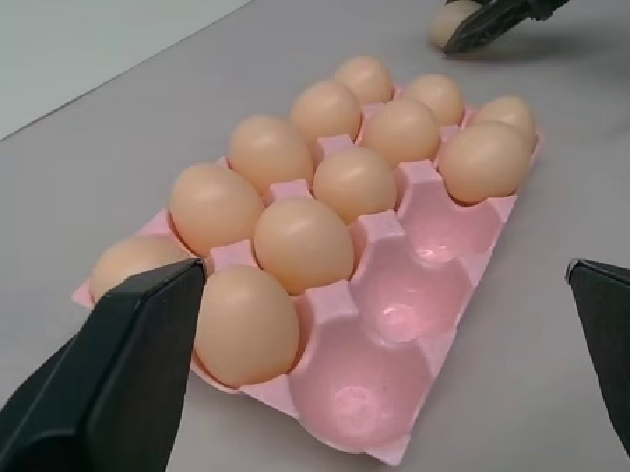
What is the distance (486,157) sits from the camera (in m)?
0.252

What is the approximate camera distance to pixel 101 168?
1.022ft

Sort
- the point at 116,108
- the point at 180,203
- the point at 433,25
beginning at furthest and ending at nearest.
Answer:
the point at 433,25 → the point at 116,108 → the point at 180,203

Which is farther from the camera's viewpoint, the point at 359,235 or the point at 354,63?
the point at 354,63

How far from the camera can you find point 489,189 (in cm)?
25.2

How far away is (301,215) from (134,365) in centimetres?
14.7

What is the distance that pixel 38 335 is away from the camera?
228mm

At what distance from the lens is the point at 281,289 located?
0.199 meters

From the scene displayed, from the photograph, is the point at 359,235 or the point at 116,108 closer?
the point at 359,235

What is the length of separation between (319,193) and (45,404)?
0.607ft

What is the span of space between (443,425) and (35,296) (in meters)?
0.180

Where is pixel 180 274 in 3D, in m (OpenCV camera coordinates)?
(-0.022, 0.006, 0.090)

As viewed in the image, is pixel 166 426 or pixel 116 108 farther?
pixel 116 108

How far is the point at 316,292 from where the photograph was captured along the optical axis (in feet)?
0.669

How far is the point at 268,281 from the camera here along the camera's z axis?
197 mm

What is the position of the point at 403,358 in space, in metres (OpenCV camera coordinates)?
(0.032, 0.044, 0.197)

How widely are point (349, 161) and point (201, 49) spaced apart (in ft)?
0.799

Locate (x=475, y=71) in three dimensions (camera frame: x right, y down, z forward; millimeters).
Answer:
(121, -124, 413)

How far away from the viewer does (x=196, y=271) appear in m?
0.096

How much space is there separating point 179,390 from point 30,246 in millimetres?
212

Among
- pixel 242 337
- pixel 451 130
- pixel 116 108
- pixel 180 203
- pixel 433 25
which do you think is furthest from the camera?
pixel 433 25

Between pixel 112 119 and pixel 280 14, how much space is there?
207mm

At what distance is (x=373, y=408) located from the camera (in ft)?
0.659
